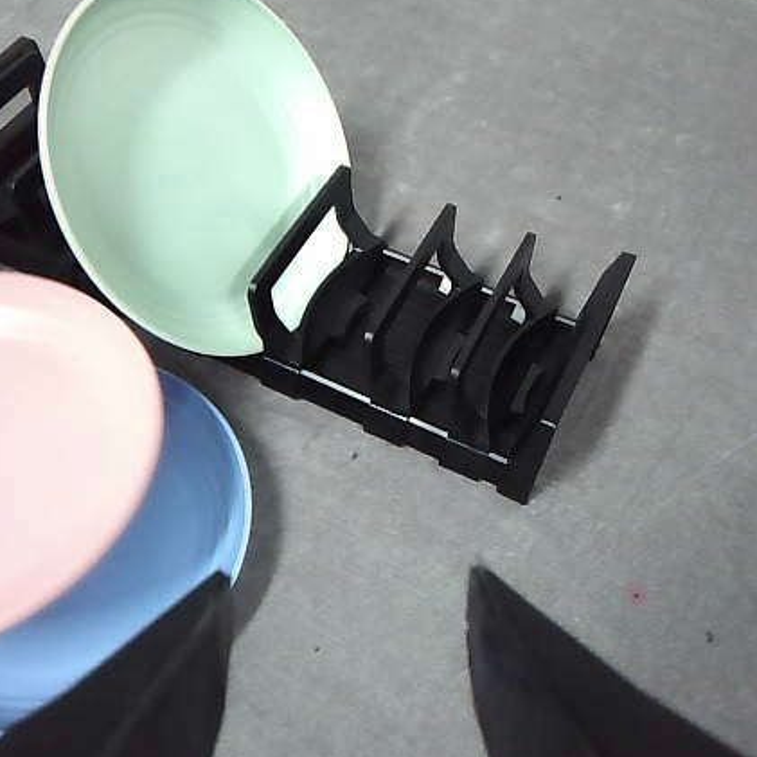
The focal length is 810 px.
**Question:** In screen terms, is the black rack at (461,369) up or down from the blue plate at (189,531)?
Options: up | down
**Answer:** up

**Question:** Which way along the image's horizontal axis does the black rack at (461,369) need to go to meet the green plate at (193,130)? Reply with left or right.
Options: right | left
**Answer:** left

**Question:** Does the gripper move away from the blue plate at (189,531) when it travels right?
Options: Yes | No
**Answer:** Yes

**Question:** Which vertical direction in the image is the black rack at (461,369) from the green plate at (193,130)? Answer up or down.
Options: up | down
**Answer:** down

